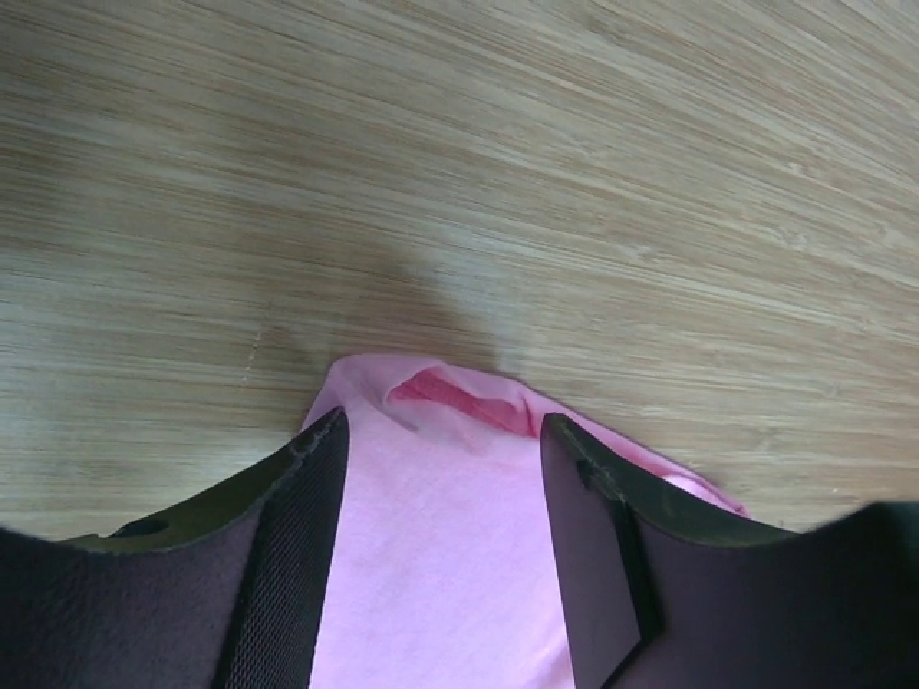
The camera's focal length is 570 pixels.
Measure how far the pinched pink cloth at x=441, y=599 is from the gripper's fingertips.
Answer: 3.3 in
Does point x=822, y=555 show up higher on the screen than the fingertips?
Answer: no
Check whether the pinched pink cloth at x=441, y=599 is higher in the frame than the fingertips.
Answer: no
